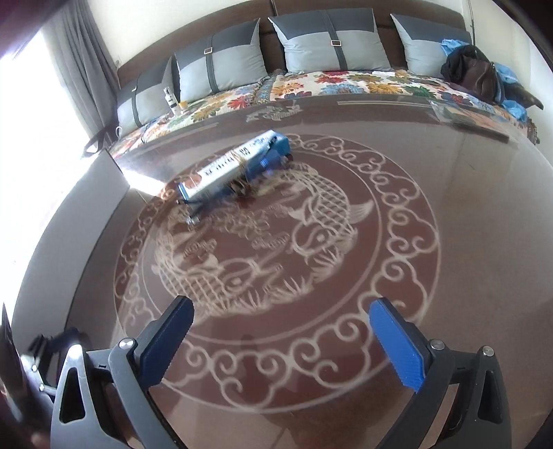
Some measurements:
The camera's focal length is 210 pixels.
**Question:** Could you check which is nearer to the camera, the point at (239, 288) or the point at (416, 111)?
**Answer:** The point at (239, 288).

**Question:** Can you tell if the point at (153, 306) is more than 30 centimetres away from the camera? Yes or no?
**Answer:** No.

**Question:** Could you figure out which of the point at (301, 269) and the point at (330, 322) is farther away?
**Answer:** The point at (301, 269).

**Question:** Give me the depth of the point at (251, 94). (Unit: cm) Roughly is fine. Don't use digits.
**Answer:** Seventy-one centimetres.

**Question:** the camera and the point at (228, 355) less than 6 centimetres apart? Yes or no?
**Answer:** No.

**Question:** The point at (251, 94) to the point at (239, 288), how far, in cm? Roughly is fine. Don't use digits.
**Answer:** Eighty-three centimetres.

